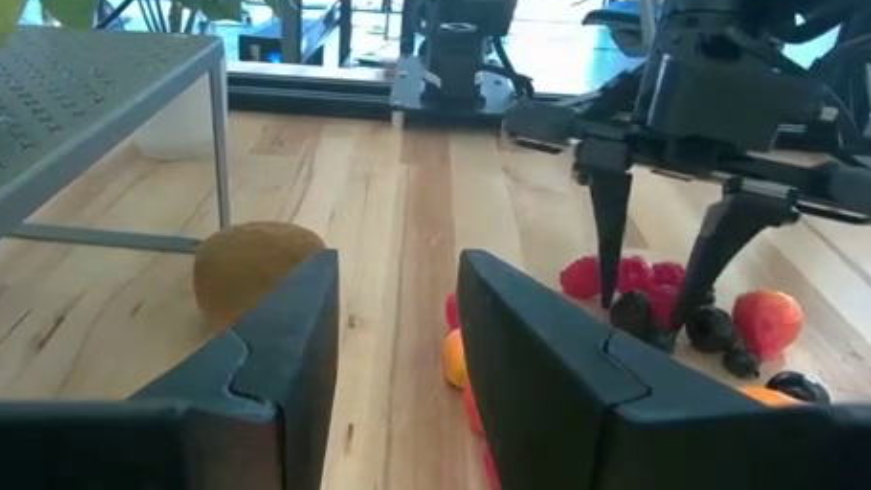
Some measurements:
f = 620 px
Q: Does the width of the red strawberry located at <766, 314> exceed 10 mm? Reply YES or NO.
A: YES
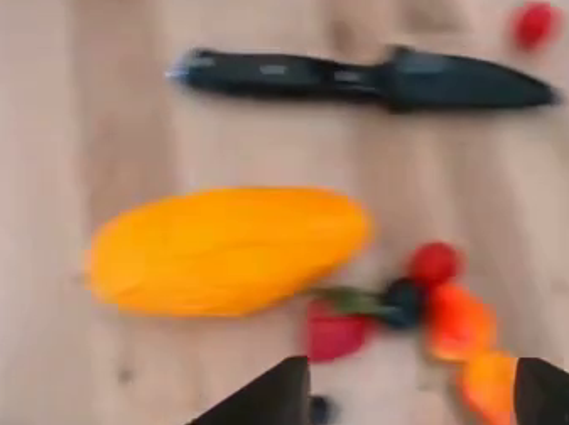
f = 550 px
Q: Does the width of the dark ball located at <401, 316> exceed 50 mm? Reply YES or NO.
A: NO
